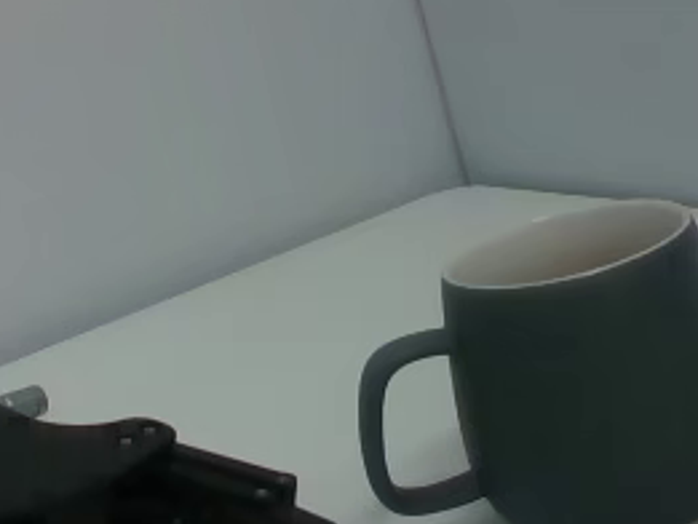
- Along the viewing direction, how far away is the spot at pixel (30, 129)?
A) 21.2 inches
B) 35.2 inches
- B)
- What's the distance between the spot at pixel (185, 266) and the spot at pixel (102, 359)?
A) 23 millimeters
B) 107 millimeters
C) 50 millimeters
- B)
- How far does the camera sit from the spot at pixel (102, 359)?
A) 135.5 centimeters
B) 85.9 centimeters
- B)
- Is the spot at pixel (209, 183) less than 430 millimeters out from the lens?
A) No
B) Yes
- A)
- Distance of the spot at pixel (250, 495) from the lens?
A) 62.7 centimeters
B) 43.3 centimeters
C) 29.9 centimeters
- B)
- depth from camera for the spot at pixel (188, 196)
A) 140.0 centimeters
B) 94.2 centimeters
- B)
